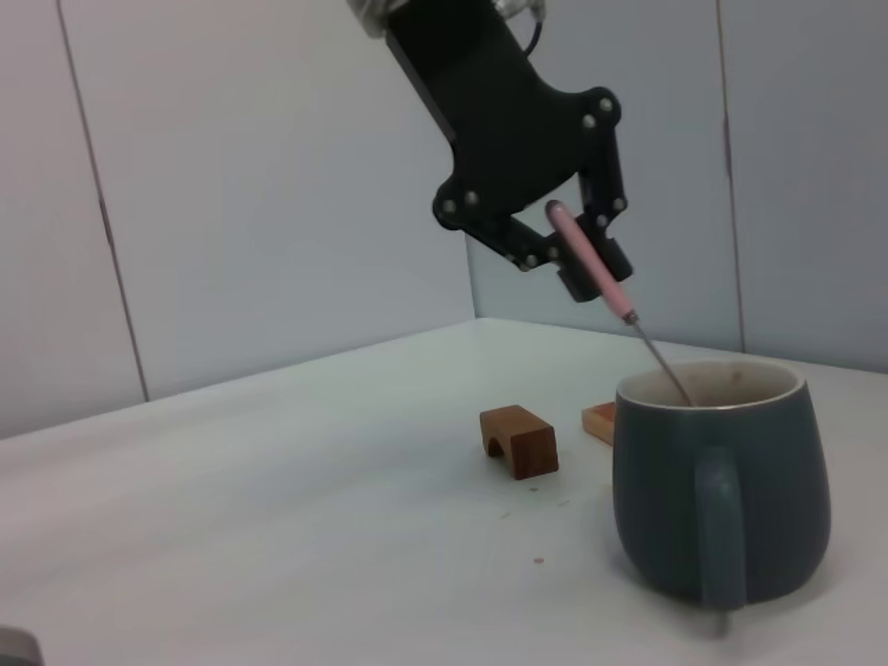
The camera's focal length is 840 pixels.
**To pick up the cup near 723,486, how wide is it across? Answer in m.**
I'd estimate 0.086 m.

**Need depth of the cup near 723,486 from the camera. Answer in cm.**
Roughly 31.6 cm from the viewpoint.

